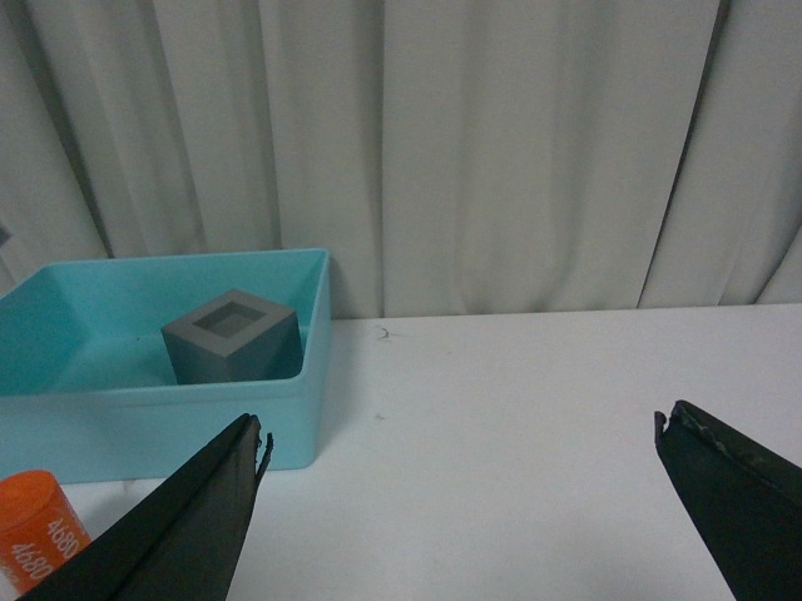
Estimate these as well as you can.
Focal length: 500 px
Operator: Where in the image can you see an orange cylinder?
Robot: [36, 539]
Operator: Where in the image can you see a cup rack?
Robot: No cup rack in this image
